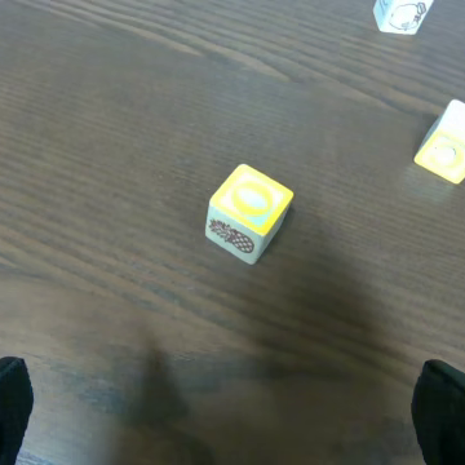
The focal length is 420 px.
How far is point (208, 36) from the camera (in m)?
0.30
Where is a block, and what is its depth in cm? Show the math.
Location: (251, 199)
Edges: (224, 247), (267, 177)
Apparent size = sqrt((267 - 224)**2 + (247 - 177)**2) = 82 px
True size ~ 4.0 cm
Distance from the camera = focal length * true size / apparent size = 420 * 4.0 / 82 = 20.5 cm
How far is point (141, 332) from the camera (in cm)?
18.7
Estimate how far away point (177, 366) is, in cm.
18.1
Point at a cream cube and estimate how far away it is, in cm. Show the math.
Location: (392, 21)
Edges: (375, 17), (424, 17)
Apparent size = 424 - 375 = 49 px
True size ~ 3.5 cm
Distance from the camera = focal length * true size / apparent size = 420 * 3.5 / 49 = 30.0 cm
